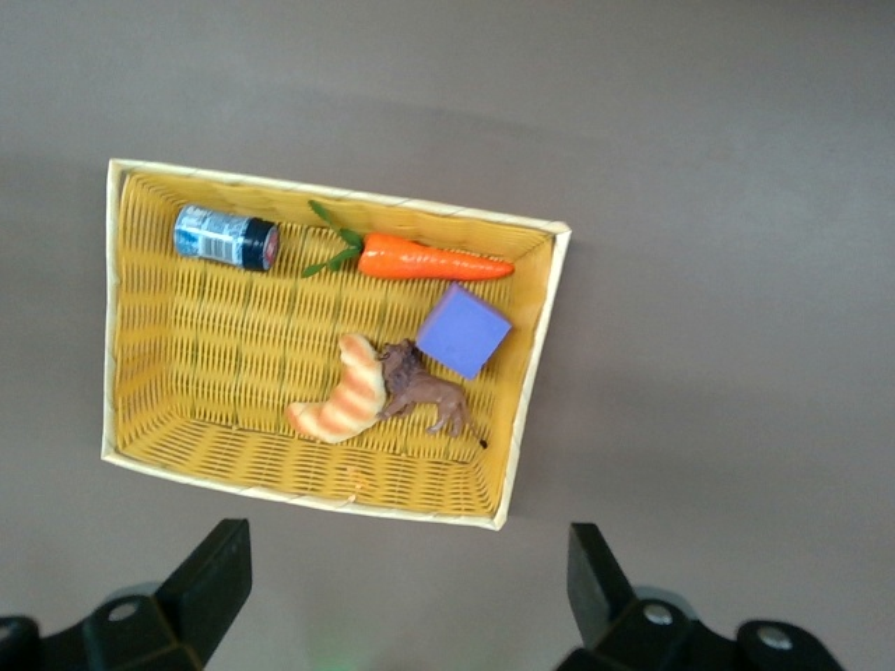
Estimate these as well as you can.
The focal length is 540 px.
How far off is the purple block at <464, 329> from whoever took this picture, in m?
0.479 metres
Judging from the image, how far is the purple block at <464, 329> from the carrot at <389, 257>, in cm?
9.5 centimetres
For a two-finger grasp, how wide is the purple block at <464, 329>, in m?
0.065 metres
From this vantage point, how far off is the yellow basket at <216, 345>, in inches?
21.4 inches
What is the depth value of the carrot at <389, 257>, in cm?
49.2 centimetres
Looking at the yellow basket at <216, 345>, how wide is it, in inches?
15.2 inches
